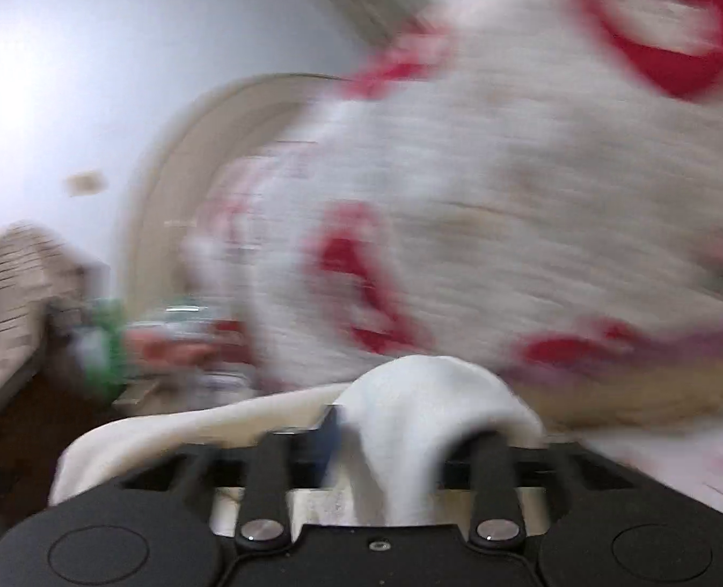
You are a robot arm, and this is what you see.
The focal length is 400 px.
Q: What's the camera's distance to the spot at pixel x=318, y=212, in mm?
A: It's about 558 millimeters away.
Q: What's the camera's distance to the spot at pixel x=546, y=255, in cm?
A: Approximately 37.7 centimeters.
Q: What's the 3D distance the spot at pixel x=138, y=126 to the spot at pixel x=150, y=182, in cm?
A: That's roughly 32.4 centimeters.
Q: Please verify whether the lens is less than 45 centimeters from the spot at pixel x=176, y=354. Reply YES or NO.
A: NO.
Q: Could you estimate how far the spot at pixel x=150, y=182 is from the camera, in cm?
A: Around 104.3 centimeters.
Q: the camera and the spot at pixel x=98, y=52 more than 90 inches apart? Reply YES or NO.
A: NO.
